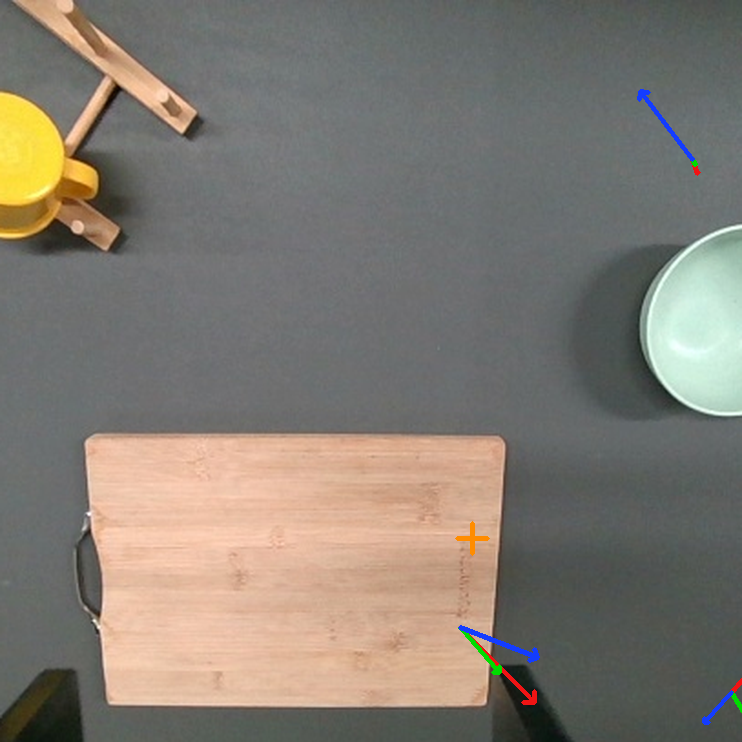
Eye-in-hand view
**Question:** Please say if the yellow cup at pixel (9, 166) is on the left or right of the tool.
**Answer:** Left.

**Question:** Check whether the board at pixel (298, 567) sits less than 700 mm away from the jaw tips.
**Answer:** Yes.

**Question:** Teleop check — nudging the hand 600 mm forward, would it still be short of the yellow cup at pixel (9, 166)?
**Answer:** No.

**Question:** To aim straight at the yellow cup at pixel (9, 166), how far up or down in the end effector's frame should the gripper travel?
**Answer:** 205 mm up.

